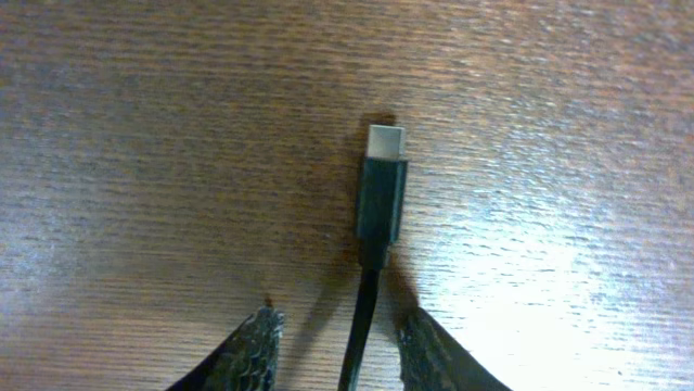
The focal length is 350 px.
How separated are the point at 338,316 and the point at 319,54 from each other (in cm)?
6.7

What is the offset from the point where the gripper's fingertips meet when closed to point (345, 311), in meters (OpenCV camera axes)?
(0.001, -0.003, 0.001)

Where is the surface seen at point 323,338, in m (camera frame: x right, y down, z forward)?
(-0.006, 0.041, 0.099)

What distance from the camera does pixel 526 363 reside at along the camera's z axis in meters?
0.102

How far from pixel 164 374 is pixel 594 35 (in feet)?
0.462

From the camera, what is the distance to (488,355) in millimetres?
101

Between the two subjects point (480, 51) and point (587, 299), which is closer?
point (480, 51)

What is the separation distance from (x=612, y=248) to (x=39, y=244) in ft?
0.483

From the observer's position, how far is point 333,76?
0.076 m

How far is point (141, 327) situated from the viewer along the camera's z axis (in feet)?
0.324

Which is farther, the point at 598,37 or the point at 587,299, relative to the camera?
the point at 587,299

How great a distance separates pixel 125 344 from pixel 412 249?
8.7cm

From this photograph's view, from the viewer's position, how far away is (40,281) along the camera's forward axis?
0.307 feet

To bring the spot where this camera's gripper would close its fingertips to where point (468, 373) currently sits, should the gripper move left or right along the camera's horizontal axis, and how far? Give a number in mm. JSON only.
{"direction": "right", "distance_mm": 22}

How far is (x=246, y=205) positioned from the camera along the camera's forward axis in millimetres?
86

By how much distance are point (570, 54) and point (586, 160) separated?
2.4cm

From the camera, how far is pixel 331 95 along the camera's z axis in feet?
0.253

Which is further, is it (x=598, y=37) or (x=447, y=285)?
(x=447, y=285)

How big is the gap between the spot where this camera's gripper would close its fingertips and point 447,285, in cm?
3.0

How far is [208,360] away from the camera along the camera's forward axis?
0.209 ft

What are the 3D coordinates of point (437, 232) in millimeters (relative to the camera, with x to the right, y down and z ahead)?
(23, 10, 88)

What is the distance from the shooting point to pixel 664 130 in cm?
7.9

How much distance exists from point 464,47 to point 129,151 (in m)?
0.079

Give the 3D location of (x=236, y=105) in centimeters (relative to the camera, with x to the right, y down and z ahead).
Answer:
(-2.4, -2.0, 7.8)
